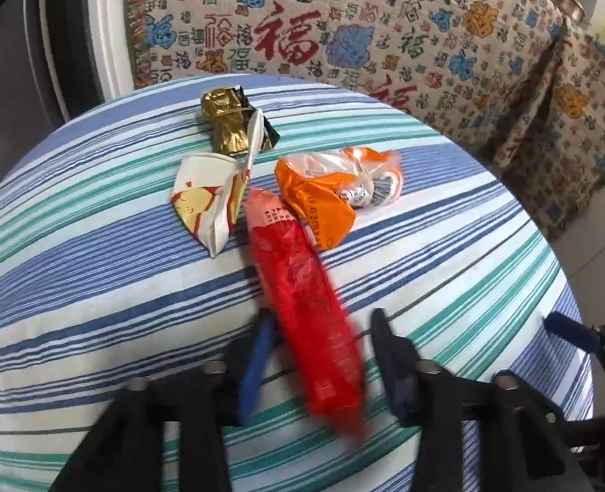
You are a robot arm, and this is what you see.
Tell me the distance from the viewpoint to the spot at <403, 38>. Report lengths in cm. 36.4
Is the spot at <101, 175> less than 35cm away from where the picture was taken? Yes
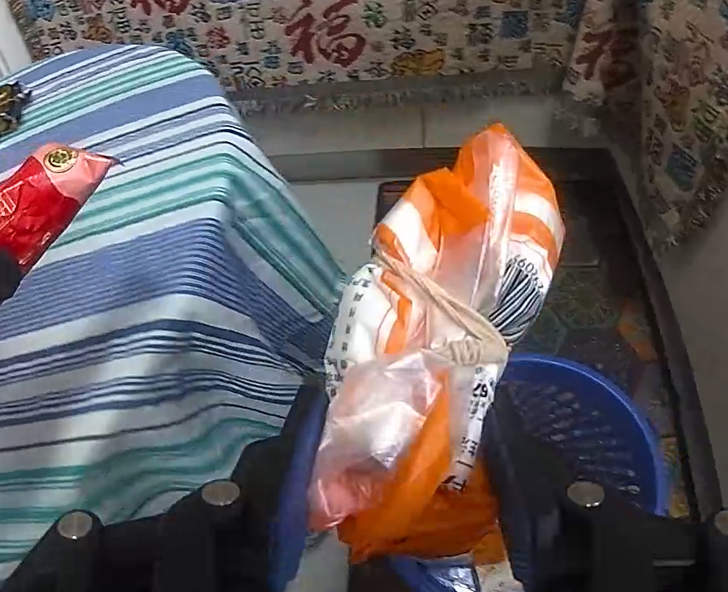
Tell me the distance from the viewpoint to the spot at <270, 571>. Report lengths in cm. 6.6
Is the spot at <705, 152> less than 27cm away from where the picture was taken? No
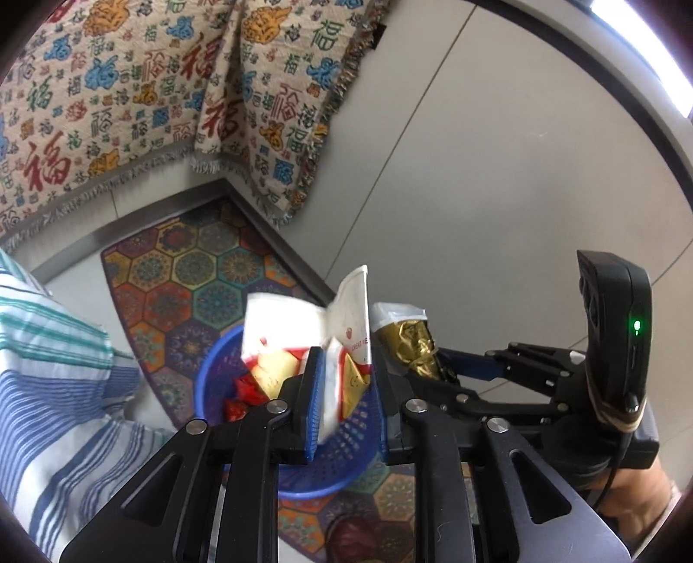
Tell me the distance from the viewpoint to the spot at <389, 497>. Report lengths in cm. 43.6
Is the spot at <442, 312> less than 53cm away from where the picture was taken? Yes
